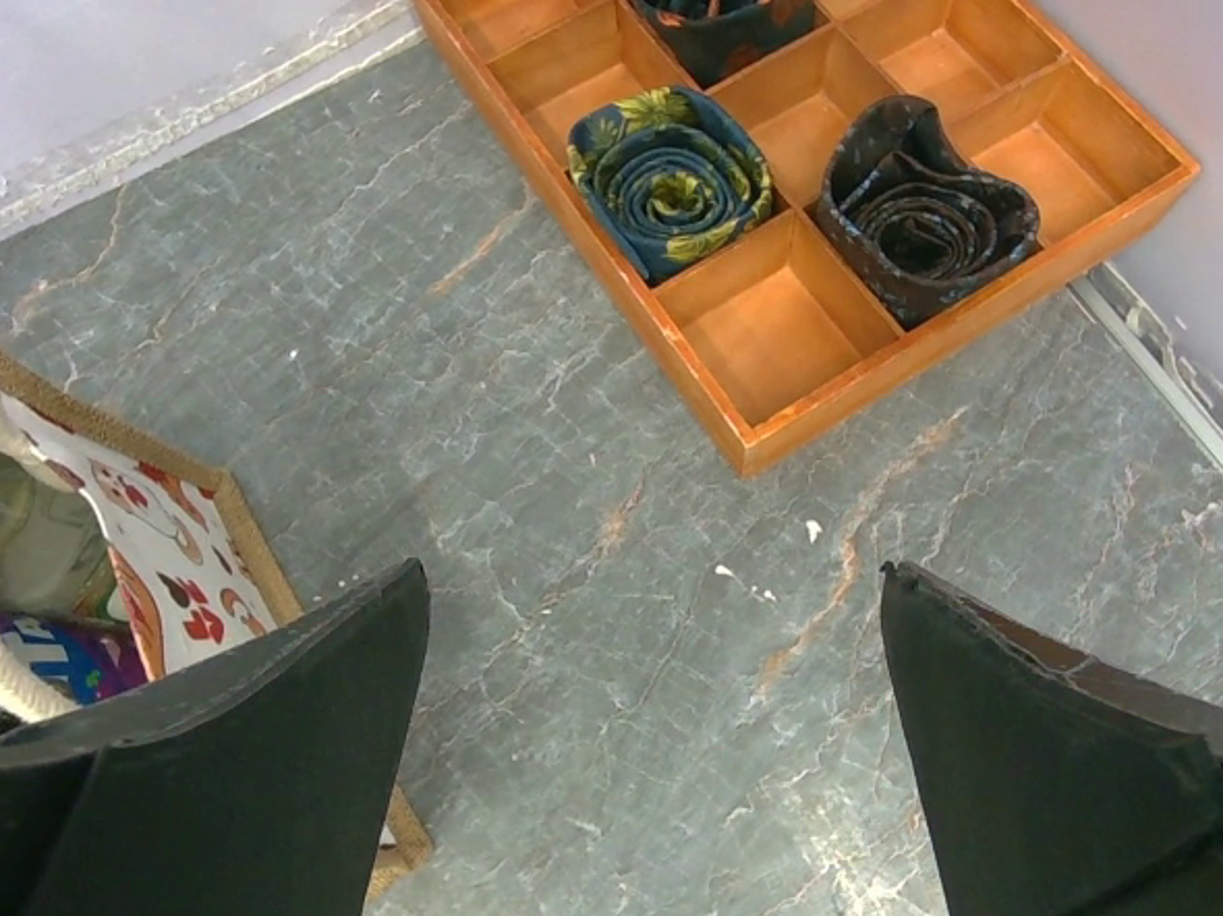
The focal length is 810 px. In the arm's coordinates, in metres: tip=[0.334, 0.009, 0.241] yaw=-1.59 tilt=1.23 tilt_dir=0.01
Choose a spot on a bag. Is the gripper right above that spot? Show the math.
Bag: pixel (50, 548)
Spot straight below the gripper: (696, 708)
Offset right in the image ≈ -0.228 m
Offset up in the image ≈ 0.046 m
Image right, in the arm's axes = (cos(yaw), sin(yaw)) = (cos(-1.59), sin(-1.59)) = (-0.019, -1.000)
Image up, in the arm's axes = (-sin(yaw), cos(yaw)) = (1.000, -0.019)
Move = offset right × image right + offset up × image up = -0.228 × (-0.019, -1.000) + 0.046 × (1.000, -0.019) = (0.050, 0.227) m
Goal = tip + move = (0.334, 0.009) + (0.050, 0.227) = (0.384, 0.236) m
Length of the move = √(0.050² + 0.227²) = 0.232 m
Lined up (within 0.02 m)? 0.232 ≥ 0.02, so no
